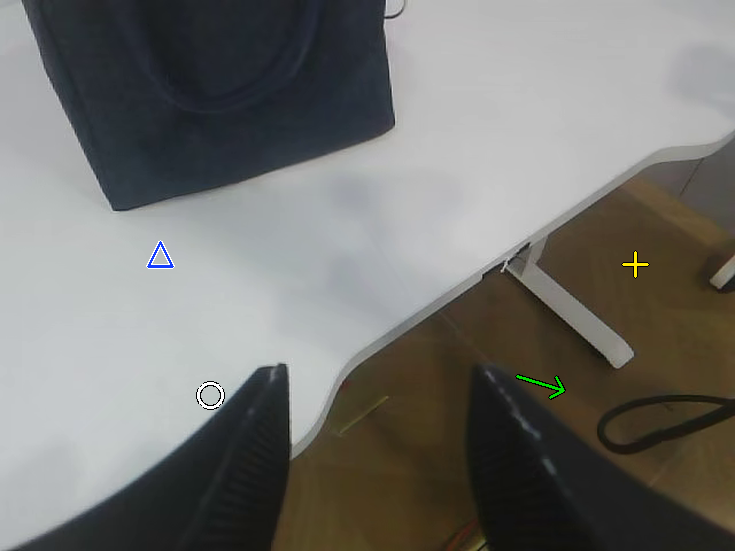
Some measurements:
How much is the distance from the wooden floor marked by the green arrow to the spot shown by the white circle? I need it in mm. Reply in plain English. roughly 913 mm
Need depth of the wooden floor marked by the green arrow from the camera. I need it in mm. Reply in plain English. Roughly 1075 mm.
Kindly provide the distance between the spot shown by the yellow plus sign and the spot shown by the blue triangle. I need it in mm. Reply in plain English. They're about 1175 mm apart.
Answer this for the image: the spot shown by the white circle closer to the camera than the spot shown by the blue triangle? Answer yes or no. yes
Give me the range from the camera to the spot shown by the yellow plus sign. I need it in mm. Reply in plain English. Maybe 1276 mm.
